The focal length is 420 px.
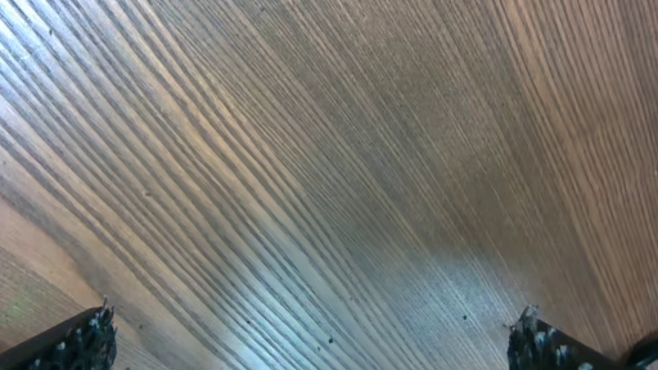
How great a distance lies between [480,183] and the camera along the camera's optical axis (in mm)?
228

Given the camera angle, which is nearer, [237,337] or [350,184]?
[350,184]

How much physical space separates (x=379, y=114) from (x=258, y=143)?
60 millimetres

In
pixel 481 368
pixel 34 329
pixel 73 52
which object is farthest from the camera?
pixel 481 368

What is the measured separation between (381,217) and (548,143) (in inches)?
3.77

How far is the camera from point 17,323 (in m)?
0.243

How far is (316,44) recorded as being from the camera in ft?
0.603

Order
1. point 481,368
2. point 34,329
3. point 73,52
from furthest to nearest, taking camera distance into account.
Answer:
point 481,368
point 34,329
point 73,52

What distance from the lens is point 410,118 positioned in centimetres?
20.6

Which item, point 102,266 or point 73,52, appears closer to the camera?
point 73,52

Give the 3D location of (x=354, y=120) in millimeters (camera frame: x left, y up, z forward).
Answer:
(-12, 31, 203)

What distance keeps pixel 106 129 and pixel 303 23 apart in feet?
0.341

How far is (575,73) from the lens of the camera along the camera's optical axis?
20.4 cm

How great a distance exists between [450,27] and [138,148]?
15.6 cm

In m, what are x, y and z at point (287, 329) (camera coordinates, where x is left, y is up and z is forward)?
(0.027, -0.093, 0.268)

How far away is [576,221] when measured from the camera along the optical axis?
24.9 centimetres

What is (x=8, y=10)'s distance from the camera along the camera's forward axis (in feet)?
0.538

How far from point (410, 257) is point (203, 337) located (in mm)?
140

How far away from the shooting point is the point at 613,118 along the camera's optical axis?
21.9cm

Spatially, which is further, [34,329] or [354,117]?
[34,329]

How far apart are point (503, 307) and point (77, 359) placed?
0.263 metres

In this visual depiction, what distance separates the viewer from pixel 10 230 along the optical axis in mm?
213

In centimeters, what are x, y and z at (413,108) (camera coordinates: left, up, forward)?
(-4.1, 3.7, 20.3)
